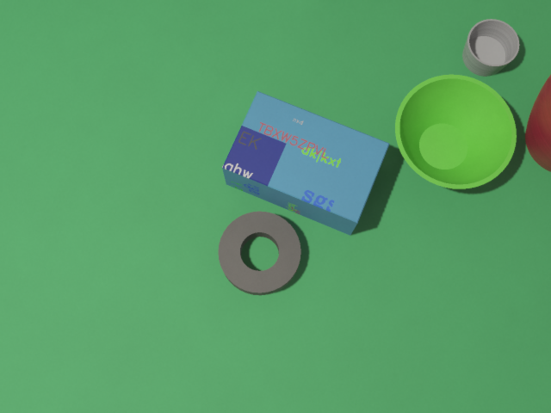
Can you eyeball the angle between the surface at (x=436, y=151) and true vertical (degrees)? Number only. 90
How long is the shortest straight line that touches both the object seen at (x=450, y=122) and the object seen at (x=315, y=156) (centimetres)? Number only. 0.8
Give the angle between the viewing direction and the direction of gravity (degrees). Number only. 14
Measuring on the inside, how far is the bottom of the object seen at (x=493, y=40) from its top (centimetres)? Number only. 2.3
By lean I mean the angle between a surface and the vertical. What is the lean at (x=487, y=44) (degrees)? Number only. 90
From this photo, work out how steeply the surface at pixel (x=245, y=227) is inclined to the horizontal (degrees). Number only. 0
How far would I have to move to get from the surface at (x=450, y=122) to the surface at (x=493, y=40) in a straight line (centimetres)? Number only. 9.2
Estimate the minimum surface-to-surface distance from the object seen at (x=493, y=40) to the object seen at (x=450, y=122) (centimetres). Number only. 2.9
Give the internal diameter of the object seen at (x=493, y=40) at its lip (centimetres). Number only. 4.2
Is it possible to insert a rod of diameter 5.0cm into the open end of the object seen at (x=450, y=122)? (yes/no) yes
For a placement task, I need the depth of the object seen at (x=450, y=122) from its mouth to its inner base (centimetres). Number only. 4.0
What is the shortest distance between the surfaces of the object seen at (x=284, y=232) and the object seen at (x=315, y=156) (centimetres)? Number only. 1.2
